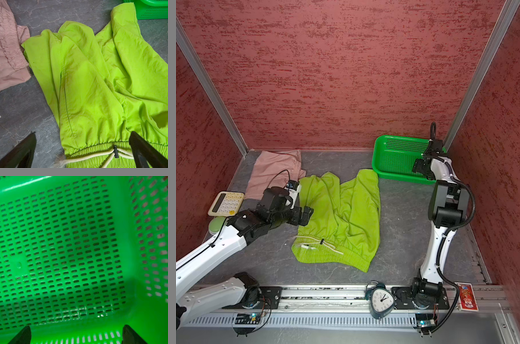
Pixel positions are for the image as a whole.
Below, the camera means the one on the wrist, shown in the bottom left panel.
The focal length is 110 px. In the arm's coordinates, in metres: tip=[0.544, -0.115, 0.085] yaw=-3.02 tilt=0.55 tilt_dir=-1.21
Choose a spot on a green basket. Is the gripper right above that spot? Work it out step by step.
Green basket: at (21, 243)
Spot straight below the gripper: (81, 306)
Gap right in the picture ≈ -0.100 m
Gap up in the picture ≈ 0.100 m
Picture right, in the arm's axes = (cos(yaw), sin(yaw)) = (cos(-3.02), sin(-3.02)) = (-0.993, -0.121)
Picture up, in the arm's axes = (-sin(yaw), cos(yaw)) = (0.121, -0.993)
Move = gap right × picture right + gap up × picture up = -0.100 × (-0.993, -0.121) + 0.100 × (0.121, -0.993) = (0.111, -0.087) m
Target = tip + move = (0.544, -0.115) + (0.111, -0.087) = (0.655, -0.202) m
Distance to move = √(0.111² + (-0.087)²) = 0.141 m
Lined up (within 0.02 m)? 0.141 ≥ 0.02, so no
